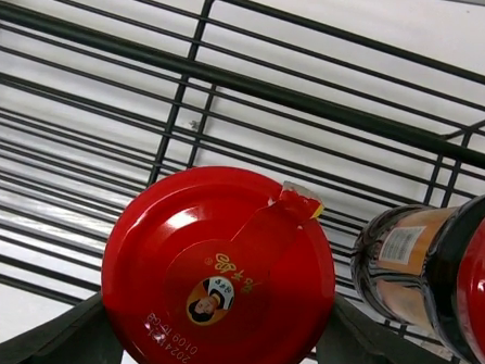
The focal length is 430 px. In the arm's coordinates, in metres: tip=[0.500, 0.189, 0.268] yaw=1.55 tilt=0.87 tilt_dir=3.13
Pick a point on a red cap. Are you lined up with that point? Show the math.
Red cap: at (218, 271)
Where the gripper would land, going straight down: (219, 295)
Gap right in the picture ≈ 0.002 m
Gap up in the picture ≈ 0.010 m
Picture right, in the arm's axes = (cos(yaw), sin(yaw)) = (cos(1.55), sin(1.55)) = (0.021, 1.000)
Picture up, in the arm's axes = (-sin(yaw), cos(yaw)) = (-1.000, 0.021)
Move = gap right × picture right + gap up × picture up = 0.002 × (0.021, 1.000) + 0.010 × (-1.000, 0.021) = (-0.010, 0.002) m
Target = tip + move = (0.500, 0.189) + (-0.010, 0.002) = (0.490, 0.191) m
Length of the move = √((-0.010)² + 0.002²) = 0.010 m
Lined up (within 0.02 m)? 0.010 < 0.02, so yes
